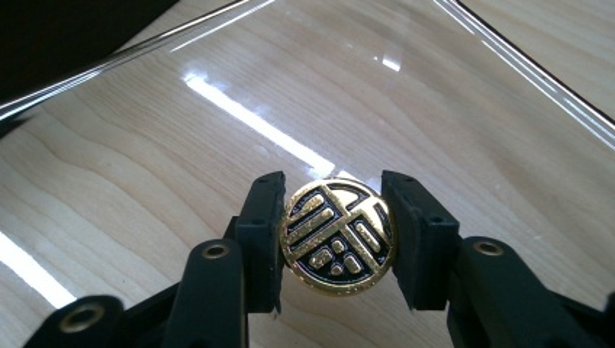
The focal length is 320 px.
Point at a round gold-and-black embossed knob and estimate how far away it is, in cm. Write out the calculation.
Position in the image: (338, 232)
Edges: (317, 182), (358, 292)
Apparent span = √((358 − 317)² + (292 − 182)²) = 117 px
Actual span ≈ 3.2 cm
Distance = focal length × actual span / apparent span = 320 × 3.2 / 117 = 8.8 cm
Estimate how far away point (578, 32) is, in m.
0.195
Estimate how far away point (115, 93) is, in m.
0.168
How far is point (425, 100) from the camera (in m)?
0.173
